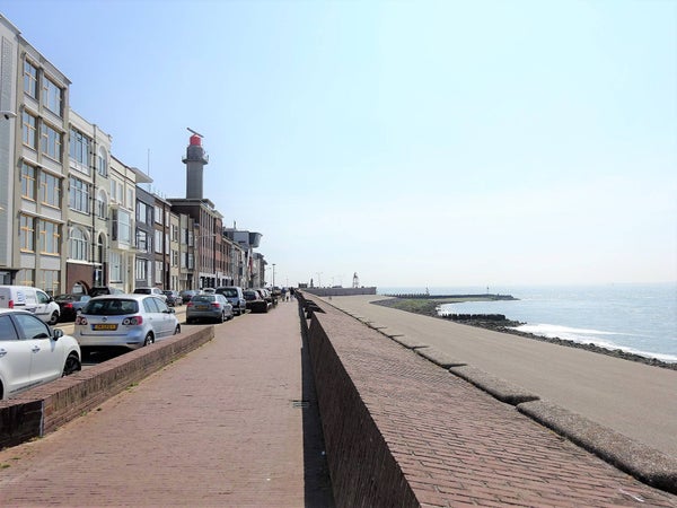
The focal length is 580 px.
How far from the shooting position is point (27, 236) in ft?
113

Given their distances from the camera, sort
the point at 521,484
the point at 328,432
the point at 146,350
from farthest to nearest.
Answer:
the point at 146,350 → the point at 328,432 → the point at 521,484

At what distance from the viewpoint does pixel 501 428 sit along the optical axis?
4973mm

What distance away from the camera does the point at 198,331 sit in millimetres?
16688

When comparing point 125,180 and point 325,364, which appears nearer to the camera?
point 325,364

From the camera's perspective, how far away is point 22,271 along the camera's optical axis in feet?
111

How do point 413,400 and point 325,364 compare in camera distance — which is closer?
point 413,400

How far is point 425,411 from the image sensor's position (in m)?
4.97

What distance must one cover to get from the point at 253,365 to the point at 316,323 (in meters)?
1.97

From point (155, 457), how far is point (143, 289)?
34948 millimetres

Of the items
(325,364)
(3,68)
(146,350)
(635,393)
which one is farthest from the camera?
(3,68)

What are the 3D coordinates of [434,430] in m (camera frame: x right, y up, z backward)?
(0.70, -1.29, -4.23)

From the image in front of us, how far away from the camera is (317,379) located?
10016 millimetres

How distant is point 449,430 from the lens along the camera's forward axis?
172 inches

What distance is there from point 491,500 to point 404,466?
0.46 meters

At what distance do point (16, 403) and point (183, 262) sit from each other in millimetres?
71870

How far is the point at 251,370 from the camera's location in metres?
12.3

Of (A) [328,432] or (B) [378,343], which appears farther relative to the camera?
(B) [378,343]

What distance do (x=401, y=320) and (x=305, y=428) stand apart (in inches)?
1831

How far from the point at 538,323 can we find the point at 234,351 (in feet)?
181

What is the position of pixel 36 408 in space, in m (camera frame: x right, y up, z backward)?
(-3.42, -1.75, -6.56)

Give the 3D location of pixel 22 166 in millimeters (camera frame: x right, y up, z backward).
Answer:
(-18326, 5063, -33531)

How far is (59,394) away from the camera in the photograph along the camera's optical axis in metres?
7.08
